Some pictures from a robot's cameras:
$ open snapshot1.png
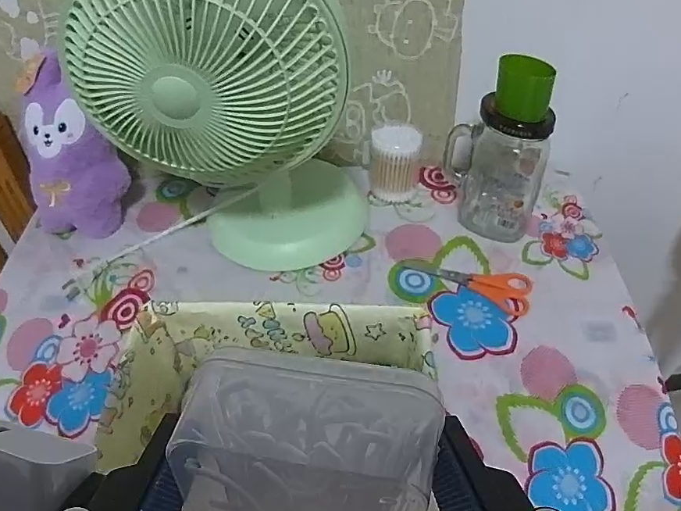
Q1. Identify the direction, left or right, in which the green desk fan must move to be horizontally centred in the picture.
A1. Right

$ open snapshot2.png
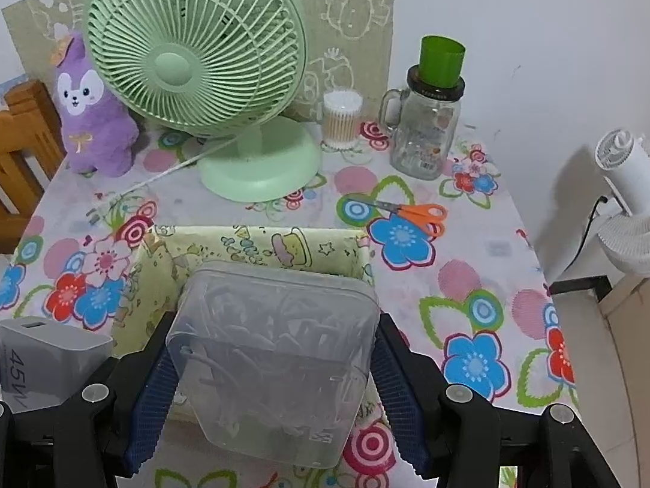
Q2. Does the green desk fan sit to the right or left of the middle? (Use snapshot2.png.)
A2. Left

